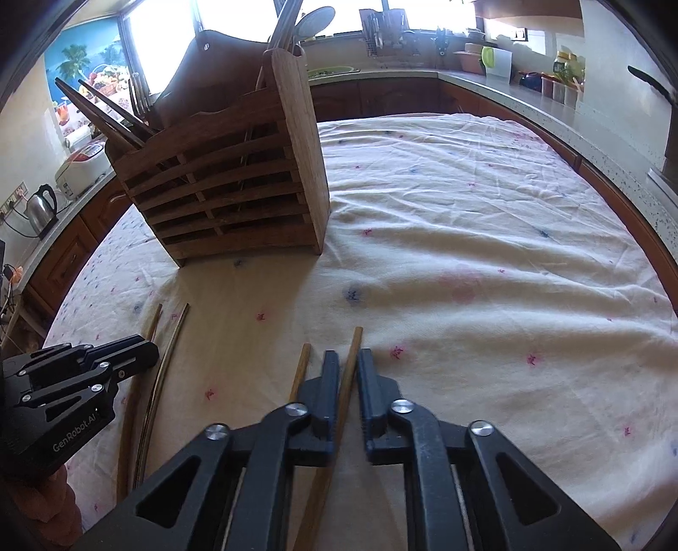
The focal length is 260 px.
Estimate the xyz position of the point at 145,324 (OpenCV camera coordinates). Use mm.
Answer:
(-161, 27, 165)

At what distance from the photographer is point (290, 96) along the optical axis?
110 mm

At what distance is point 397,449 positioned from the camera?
0.207 ft

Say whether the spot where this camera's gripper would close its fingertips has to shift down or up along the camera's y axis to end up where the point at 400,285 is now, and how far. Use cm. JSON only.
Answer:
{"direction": "up", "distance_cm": 4.0}

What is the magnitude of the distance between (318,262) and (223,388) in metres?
0.10

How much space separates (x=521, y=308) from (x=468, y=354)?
0.157 ft

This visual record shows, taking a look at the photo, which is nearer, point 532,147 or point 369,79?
point 532,147

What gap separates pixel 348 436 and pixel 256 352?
6.9 cm

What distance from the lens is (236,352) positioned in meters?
0.14

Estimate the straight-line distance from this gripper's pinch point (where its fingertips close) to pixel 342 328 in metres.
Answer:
0.02

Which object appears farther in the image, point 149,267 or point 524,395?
point 149,267

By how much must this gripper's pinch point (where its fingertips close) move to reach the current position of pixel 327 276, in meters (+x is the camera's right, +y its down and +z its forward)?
(-0.012, -0.045, 0.037)

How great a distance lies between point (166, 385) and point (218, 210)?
122mm

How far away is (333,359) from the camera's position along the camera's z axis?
0.12m

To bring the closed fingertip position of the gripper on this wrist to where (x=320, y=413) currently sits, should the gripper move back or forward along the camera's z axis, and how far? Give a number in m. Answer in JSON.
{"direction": "back", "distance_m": 0.055}

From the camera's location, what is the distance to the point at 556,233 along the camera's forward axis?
0.16m

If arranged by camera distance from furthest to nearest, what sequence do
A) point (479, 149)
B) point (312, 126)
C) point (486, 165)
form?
point (479, 149) → point (486, 165) → point (312, 126)

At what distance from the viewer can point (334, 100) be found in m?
0.94

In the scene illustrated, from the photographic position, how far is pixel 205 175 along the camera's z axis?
135mm

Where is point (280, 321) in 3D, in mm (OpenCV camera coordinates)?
(-37, 18, 150)

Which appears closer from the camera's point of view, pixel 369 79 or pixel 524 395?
pixel 524 395

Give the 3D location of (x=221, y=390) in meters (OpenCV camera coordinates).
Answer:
(-0.068, 0.055, 0.125)

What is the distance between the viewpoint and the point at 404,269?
6.25 inches

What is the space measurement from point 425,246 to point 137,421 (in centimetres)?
22.7

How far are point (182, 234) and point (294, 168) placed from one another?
11.7 cm

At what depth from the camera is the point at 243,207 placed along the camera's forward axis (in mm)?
158

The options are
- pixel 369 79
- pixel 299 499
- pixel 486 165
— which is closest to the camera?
pixel 299 499
